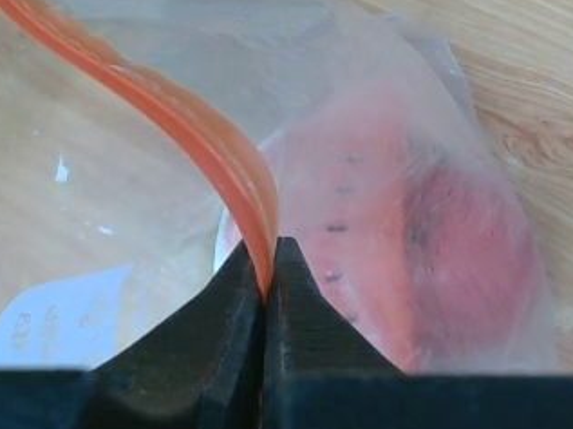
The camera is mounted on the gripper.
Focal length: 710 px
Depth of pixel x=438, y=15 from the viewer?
36.8 cm.
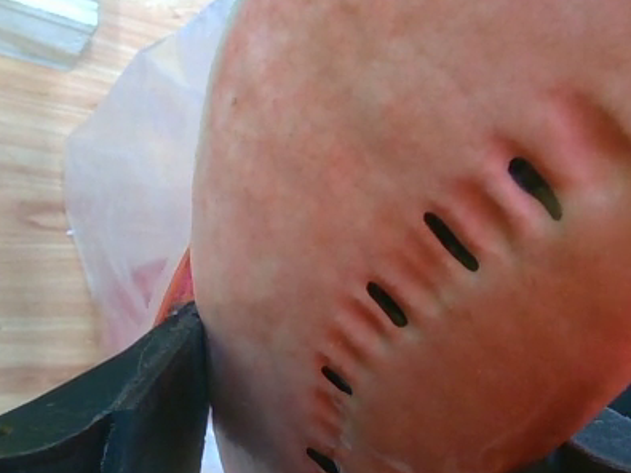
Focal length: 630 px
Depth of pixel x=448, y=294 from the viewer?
7.5 cm.
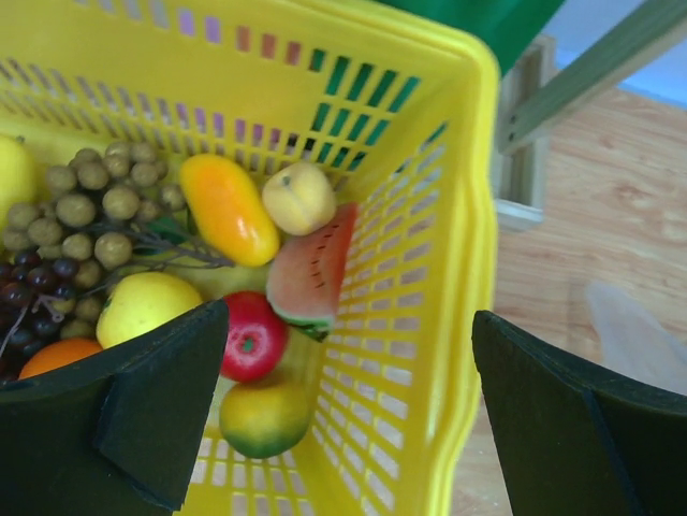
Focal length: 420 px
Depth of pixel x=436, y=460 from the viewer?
19.6 cm.
